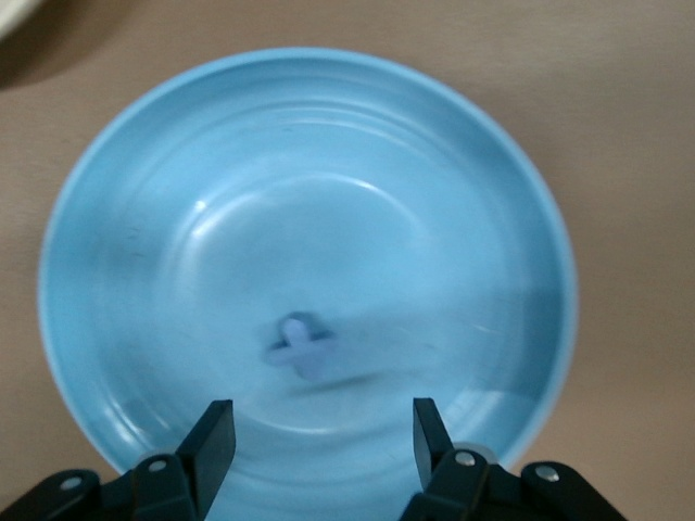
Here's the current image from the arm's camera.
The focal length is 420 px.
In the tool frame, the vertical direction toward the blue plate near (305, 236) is up.
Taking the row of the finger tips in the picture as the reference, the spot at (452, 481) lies below it.
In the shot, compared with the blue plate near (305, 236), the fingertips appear lower.
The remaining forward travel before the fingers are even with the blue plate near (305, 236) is 1.6 centimeters.
